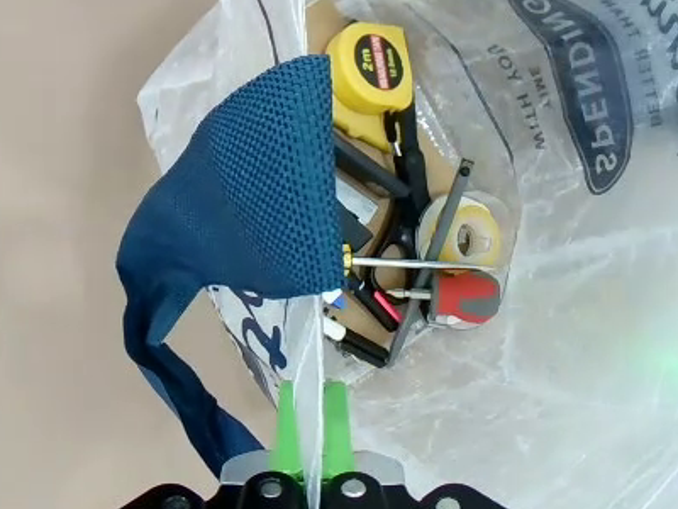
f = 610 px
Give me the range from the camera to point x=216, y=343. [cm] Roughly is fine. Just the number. 40
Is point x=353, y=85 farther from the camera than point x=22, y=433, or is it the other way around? point x=22, y=433
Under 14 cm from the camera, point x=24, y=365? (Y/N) N
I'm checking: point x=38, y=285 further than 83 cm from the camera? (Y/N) N
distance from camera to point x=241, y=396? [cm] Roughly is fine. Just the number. 40
